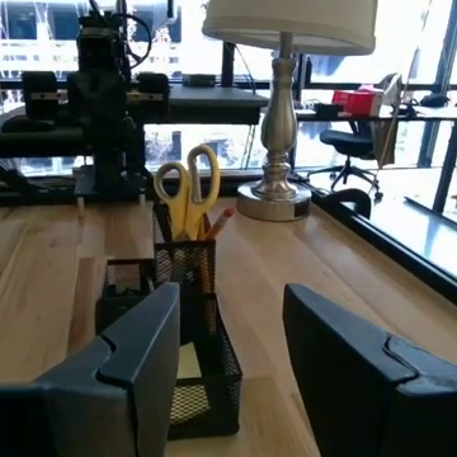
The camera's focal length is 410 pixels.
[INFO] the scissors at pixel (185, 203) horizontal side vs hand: Left
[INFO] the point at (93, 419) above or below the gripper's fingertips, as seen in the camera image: Below
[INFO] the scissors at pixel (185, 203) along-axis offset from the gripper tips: 29.4 cm
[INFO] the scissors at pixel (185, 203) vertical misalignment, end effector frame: 6.3 cm down
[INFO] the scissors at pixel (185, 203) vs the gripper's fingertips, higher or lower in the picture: Higher
